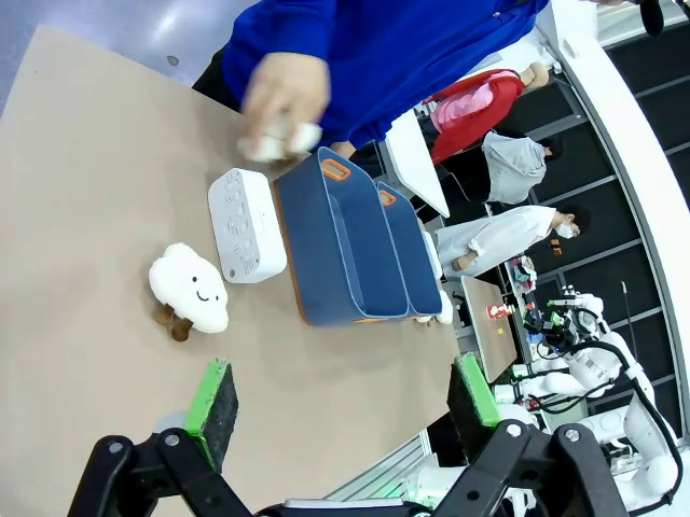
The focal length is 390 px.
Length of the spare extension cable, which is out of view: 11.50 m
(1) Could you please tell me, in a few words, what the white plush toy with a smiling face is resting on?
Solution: On the beige table
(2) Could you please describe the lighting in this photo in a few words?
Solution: Bright indoor lighting
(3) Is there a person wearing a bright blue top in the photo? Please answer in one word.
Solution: Yes
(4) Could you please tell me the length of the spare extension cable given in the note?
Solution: The spare extension cable is 11.50 m long.
(5) Report the depth value at the plush sheep at (191, 289). Tell me briefly.
Solution: Roughly 36.5 cm from the viewpoint.
